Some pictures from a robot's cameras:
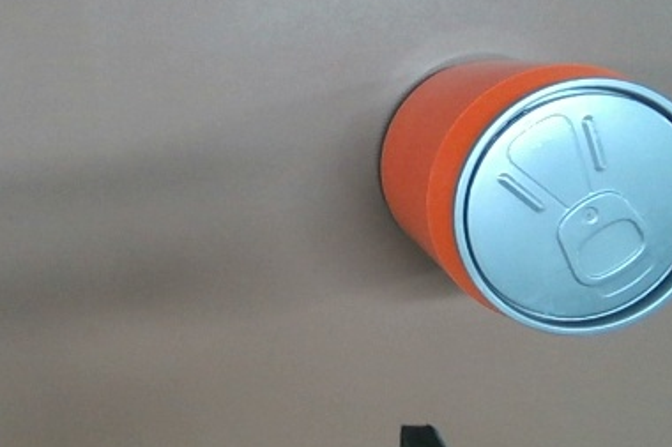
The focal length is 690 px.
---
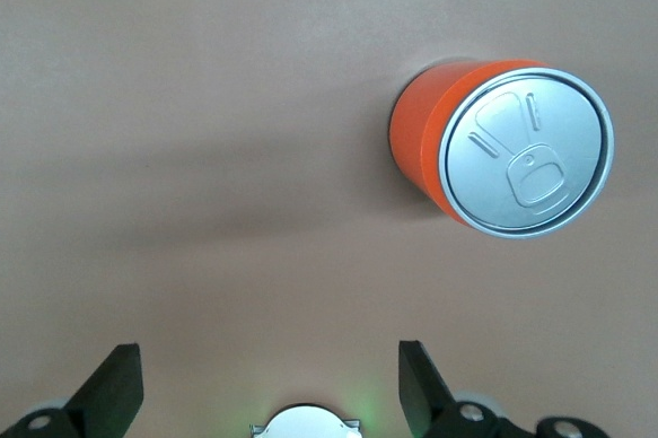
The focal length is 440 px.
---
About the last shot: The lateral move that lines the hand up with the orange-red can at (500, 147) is 202 millimetres right.
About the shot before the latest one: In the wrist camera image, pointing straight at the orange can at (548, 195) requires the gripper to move up.
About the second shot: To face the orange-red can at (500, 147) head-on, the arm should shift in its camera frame up.
